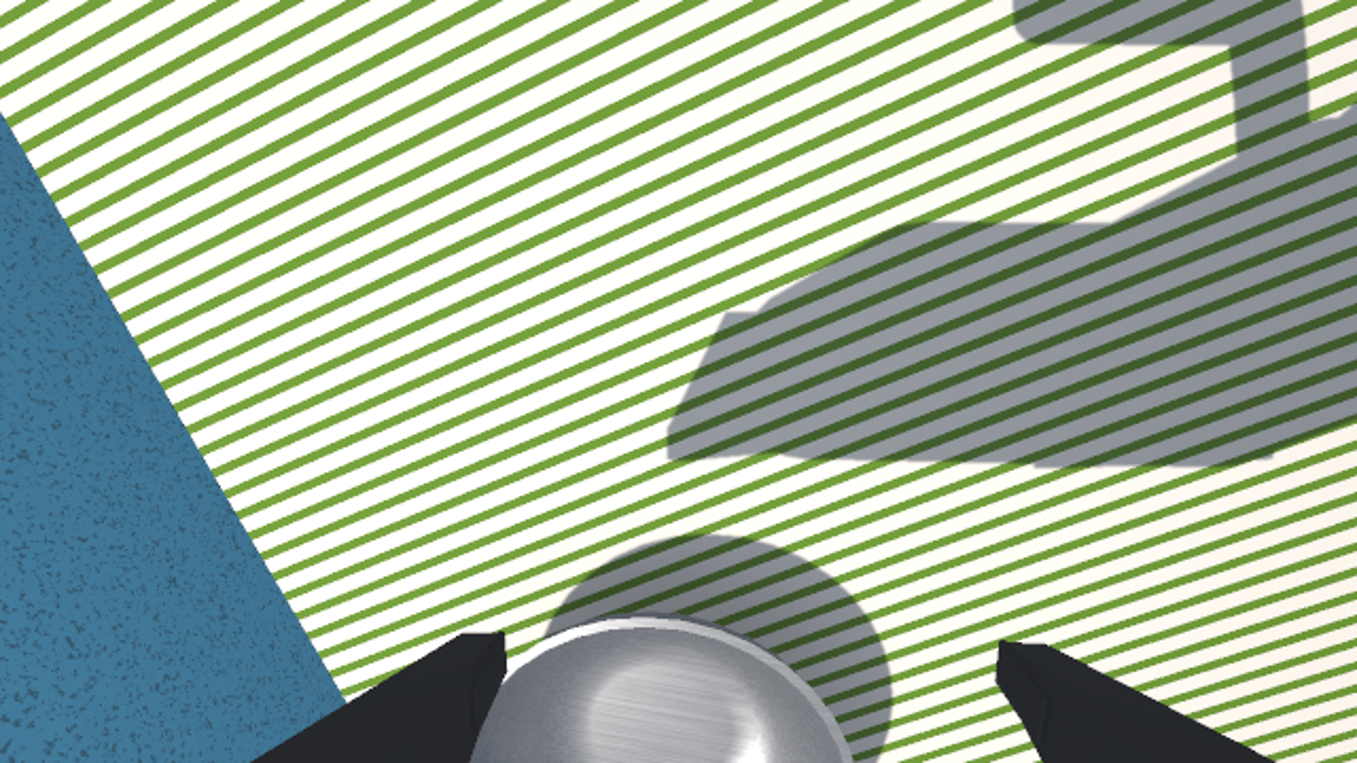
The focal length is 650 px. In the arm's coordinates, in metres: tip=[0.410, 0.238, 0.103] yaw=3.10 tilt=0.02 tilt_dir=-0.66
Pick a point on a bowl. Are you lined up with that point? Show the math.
Bowl: at (656, 700)
Where the gripper would land: (736, 513)
Gap right in the picture ≈ -0.026 m
Gap up in the picture ≈ -0.067 m
Picture right, in the arm's axes = (cos(yaw), sin(yaw)) = (cos(3.10), sin(3.10)) = (-0.999, 0.042)
Picture up, in the arm's axes = (-sin(yaw), cos(yaw)) = (-0.042, -0.999)
Move = gap right × picture right + gap up × picture up = -0.026 × (-0.999, 0.042) + (-0.067) × (-0.042, -0.999) = (0.029, 0.066) m
Goal = tip + move = (0.410, 0.238) + (0.029, 0.066) = (0.439, 0.304) m
Distance to move = √(0.029² + 0.066²) = 0.072 m
Lined up (within 0.02 m)? 0.072 ≥ 0.02, so no
